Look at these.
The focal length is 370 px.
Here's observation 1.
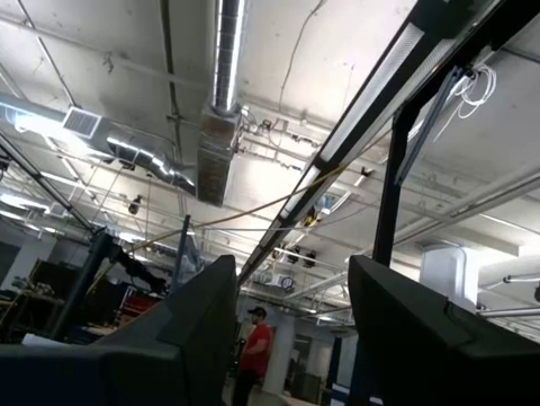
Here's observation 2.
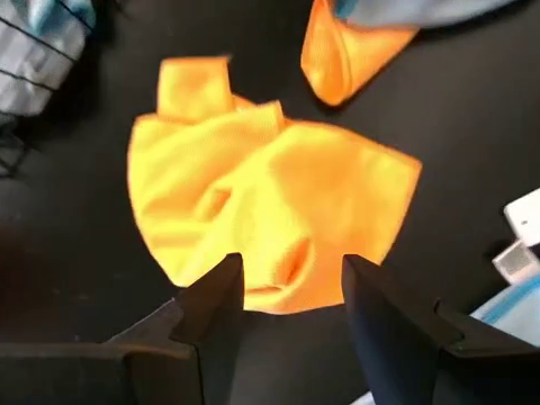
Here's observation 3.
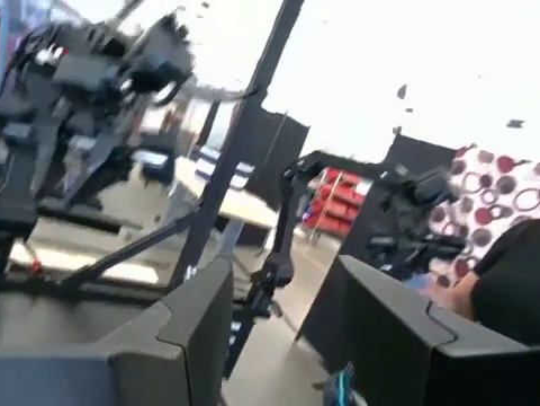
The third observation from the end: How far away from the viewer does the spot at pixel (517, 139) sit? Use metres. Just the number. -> 2.56
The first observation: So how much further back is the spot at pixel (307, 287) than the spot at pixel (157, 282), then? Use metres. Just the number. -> 4.20
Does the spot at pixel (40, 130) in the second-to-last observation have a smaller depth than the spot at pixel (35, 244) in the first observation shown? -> yes
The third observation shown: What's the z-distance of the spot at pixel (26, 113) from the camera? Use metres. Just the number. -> 0.35
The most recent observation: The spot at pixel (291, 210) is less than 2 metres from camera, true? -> yes
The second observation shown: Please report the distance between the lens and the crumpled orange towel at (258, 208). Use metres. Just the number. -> 0.23
